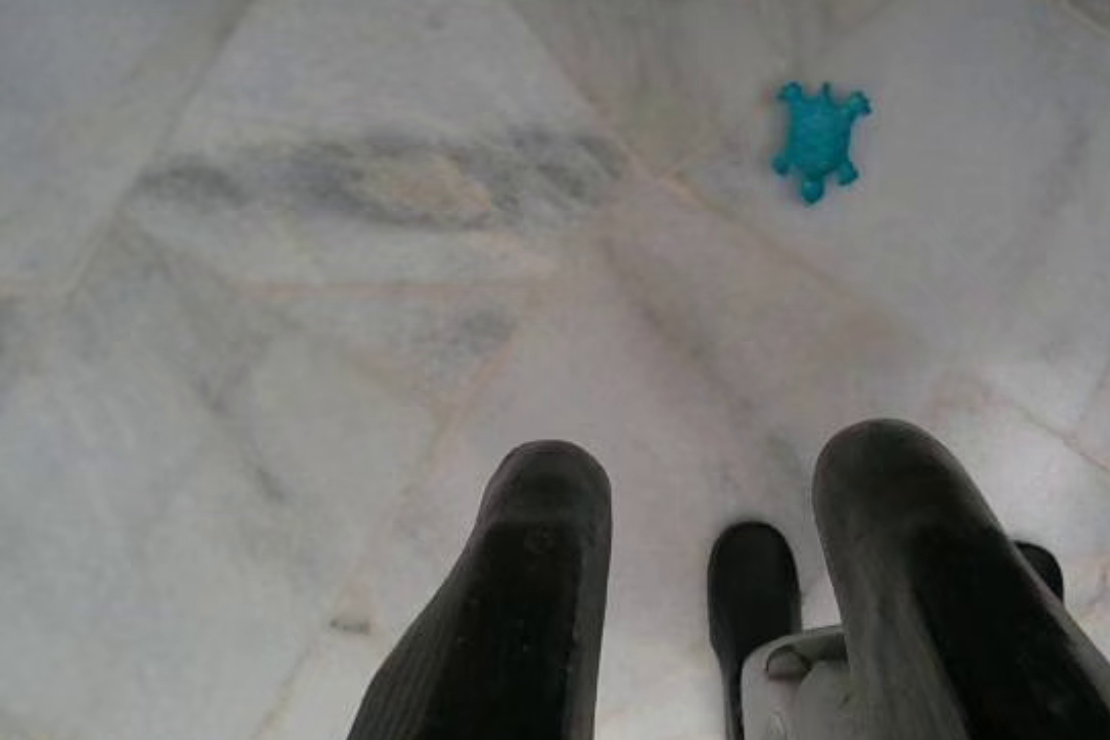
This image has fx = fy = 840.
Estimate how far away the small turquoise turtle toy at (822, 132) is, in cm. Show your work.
Real size ≈ 9.0 cm
Edges: (816, 202), (827, 84)
Size in pixels = sqrt((827 - 816)^2 + (202 - 84)^2) = 119 px
Distance = focal length * real size / size in pixels = 840 * 9.0 / 119 = 63.5 cm
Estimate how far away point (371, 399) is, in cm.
64.5
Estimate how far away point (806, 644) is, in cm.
33.9
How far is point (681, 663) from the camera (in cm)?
63.6
